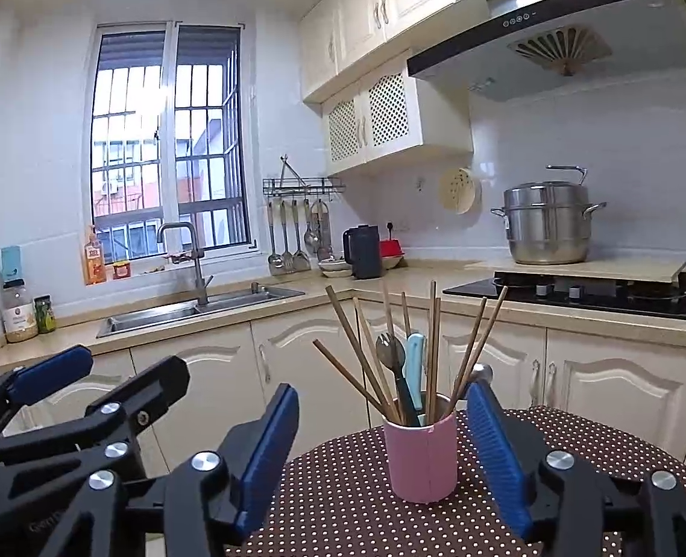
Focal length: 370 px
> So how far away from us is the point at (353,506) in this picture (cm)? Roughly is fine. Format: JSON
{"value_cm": 37}
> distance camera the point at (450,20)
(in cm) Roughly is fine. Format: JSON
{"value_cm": 107}
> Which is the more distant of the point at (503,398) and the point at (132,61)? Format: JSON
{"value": "point at (132,61)"}
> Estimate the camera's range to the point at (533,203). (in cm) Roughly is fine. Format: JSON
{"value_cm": 96}
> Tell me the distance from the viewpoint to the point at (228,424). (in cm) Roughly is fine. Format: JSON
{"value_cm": 119}
